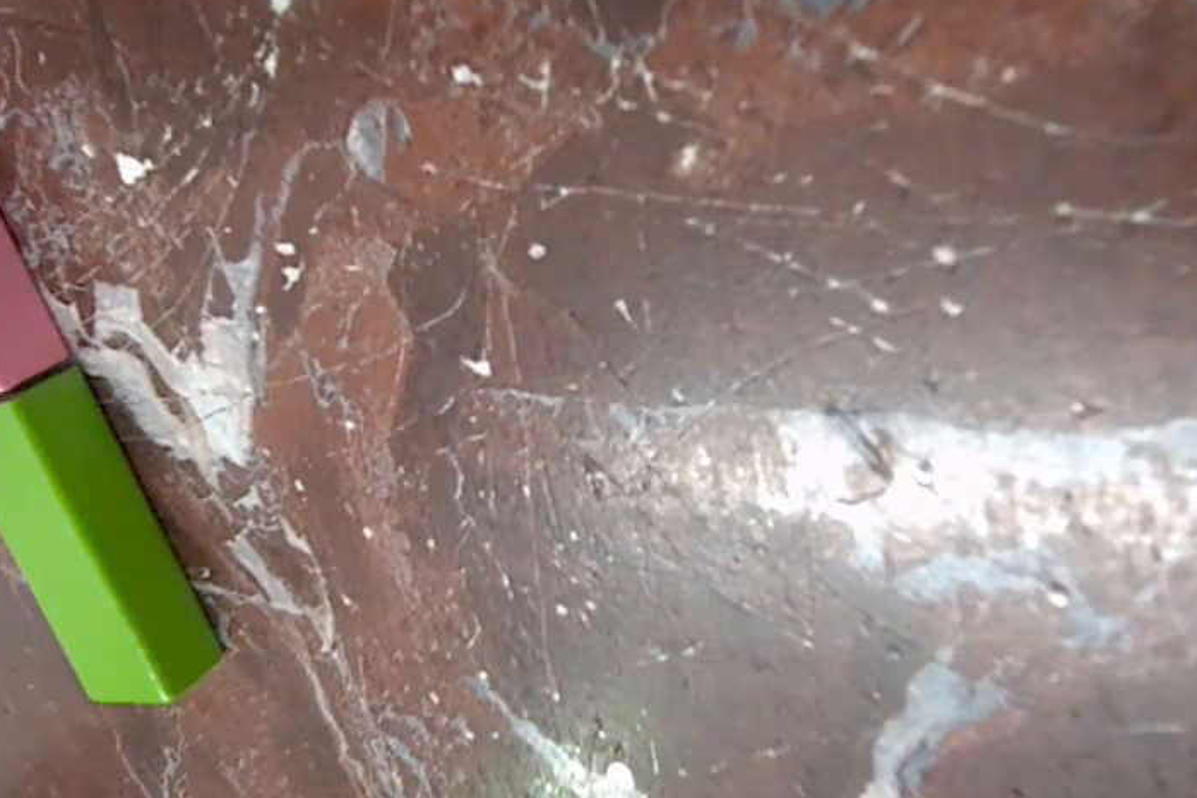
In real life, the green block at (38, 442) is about 2.3 in long.
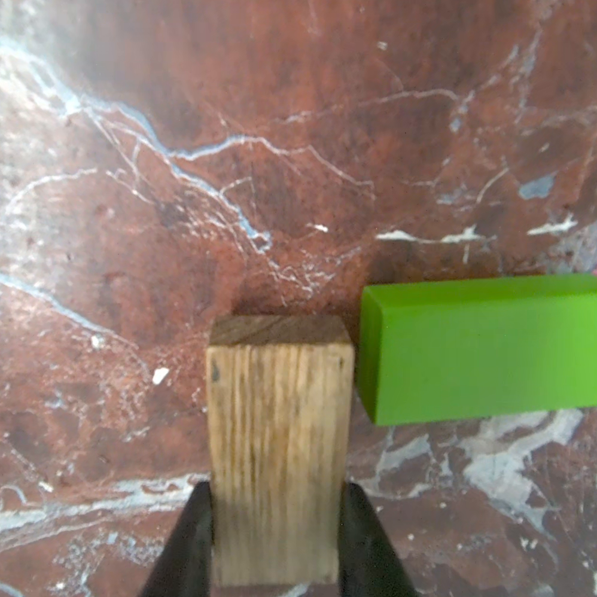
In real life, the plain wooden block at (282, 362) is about 2.3 in long.
